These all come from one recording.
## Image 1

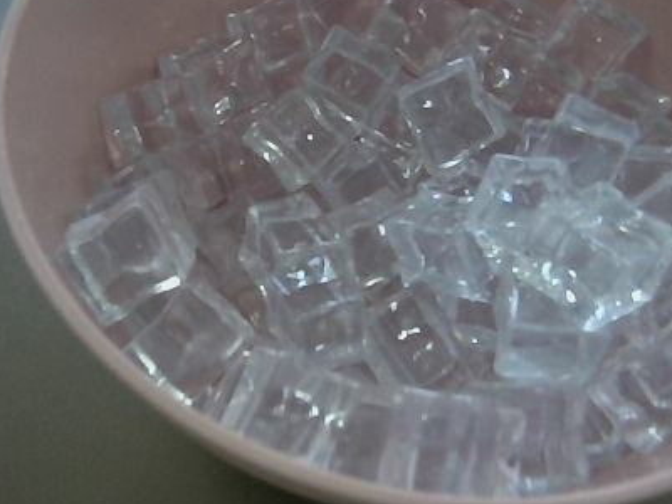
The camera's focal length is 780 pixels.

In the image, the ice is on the right.
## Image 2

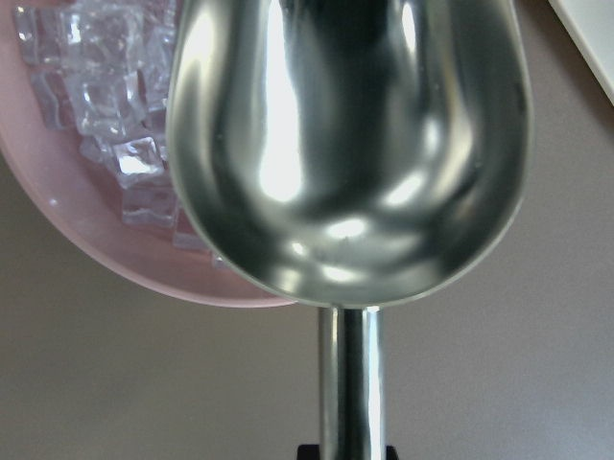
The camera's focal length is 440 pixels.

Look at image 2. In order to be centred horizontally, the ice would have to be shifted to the right.
